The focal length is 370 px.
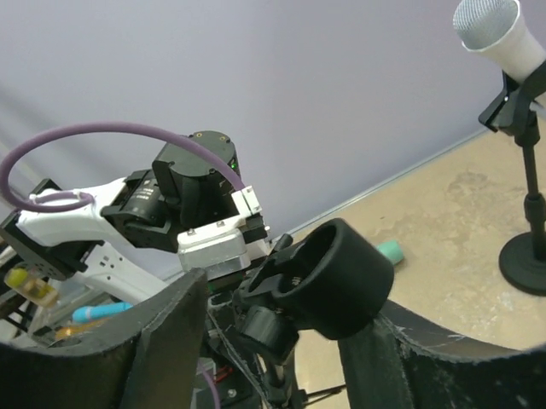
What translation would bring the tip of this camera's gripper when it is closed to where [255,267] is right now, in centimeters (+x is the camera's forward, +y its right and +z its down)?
(13.7, -1.2, 2.1)

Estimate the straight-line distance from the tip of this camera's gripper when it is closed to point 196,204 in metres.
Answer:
0.179

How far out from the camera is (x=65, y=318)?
3.875 feet

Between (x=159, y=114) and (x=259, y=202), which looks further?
(x=259, y=202)

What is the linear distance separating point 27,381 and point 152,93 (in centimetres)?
73.3

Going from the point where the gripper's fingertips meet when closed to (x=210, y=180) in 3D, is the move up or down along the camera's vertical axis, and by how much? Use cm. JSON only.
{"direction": "up", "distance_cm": 4.7}

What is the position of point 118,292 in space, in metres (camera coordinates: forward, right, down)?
(0.565, -0.238, 0.136)

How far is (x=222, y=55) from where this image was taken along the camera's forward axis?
2.248ft

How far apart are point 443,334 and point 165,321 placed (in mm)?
64

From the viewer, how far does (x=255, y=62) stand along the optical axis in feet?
2.294

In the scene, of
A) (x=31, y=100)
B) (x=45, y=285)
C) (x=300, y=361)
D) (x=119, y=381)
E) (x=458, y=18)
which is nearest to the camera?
(x=119, y=381)

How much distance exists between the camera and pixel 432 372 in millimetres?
56

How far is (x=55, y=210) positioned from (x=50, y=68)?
0.366 meters

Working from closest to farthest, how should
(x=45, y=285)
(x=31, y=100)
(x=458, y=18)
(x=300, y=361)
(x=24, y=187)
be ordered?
(x=458, y=18)
(x=300, y=361)
(x=31, y=100)
(x=24, y=187)
(x=45, y=285)

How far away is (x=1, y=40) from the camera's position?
0.626m

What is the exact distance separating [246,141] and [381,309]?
71.9 centimetres

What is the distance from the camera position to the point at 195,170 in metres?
0.290

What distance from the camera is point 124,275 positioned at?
22.43 inches

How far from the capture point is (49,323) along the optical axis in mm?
1208

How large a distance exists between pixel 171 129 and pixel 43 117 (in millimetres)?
240

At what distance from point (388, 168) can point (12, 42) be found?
2.566 ft

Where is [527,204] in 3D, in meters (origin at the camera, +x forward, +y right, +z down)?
(0.468, 0.325, 0.001)

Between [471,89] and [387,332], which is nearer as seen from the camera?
[387,332]

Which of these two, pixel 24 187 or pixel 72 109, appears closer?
pixel 72 109

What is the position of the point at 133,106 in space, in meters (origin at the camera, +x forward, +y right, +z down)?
(0.720, -0.272, -0.190)

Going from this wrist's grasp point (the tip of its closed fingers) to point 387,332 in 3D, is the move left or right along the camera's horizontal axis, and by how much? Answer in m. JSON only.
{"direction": "right", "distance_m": 0.027}

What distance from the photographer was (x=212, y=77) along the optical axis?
705 millimetres
